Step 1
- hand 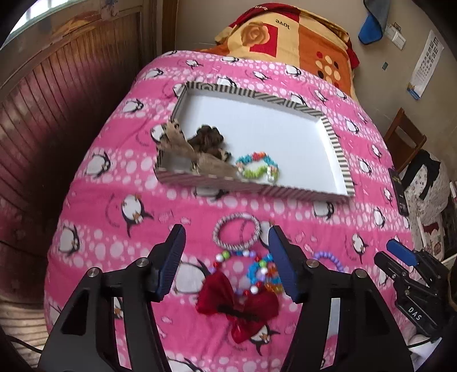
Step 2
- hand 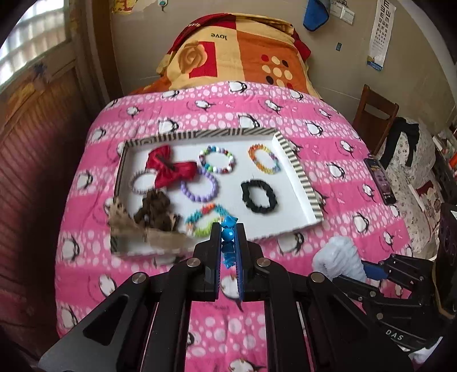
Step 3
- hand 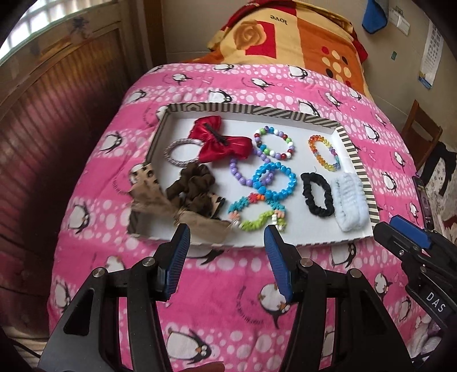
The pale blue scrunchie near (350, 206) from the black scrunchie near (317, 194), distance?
About 5.5 centimeters
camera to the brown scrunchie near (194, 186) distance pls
About 20.7 centimeters
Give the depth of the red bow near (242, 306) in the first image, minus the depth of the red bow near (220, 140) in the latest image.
-7.5 centimeters
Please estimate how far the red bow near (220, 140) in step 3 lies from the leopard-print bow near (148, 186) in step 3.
About 12.3 centimeters
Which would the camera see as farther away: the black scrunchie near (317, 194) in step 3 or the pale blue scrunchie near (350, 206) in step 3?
The black scrunchie
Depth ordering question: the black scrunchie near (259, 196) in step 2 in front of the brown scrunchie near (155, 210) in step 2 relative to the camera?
No
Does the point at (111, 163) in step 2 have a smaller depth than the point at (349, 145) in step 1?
Yes
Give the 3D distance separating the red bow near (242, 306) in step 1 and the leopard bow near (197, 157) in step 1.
About 19.9 centimeters
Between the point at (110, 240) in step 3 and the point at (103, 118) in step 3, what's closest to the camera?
The point at (110, 240) in step 3
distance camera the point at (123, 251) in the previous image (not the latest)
About 22.1 centimeters
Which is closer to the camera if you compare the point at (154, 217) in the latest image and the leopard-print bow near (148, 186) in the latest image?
The leopard-print bow near (148, 186) in the latest image
